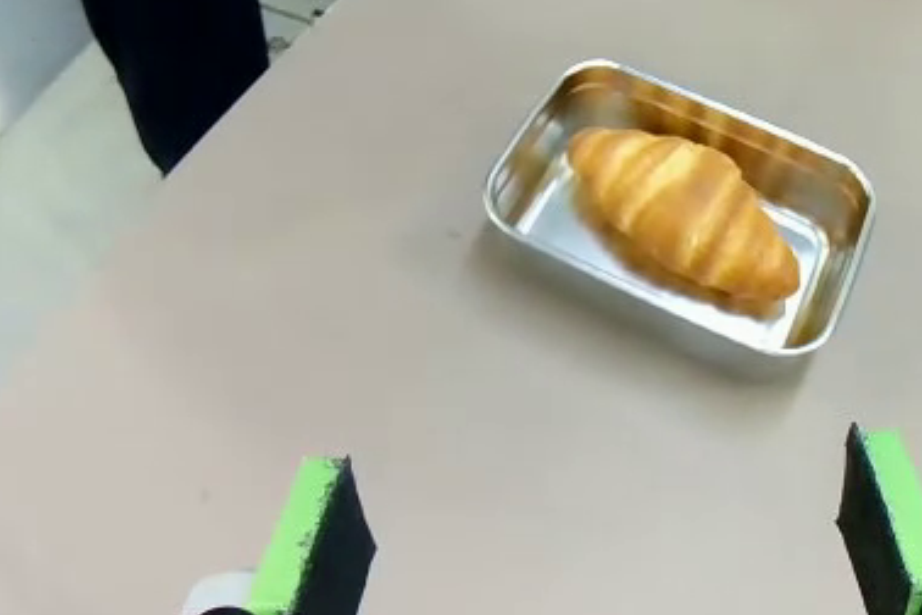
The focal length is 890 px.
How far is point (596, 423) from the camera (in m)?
0.43
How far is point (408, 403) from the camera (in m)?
0.42
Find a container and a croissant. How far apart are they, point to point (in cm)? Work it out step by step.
Container: pixel (818, 198), depth ≈ 48.1 cm
Croissant: pixel (671, 194), depth ≈ 45.8 cm
Difference across the image ≈ 8.5 cm
Depth difference = 48.1 - 45.8 = 2.3 cm
Distance = √(difference across the image² + depth difference²) = √(8.5² + 2.3²) = 8.8 cm
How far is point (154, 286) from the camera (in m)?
0.45
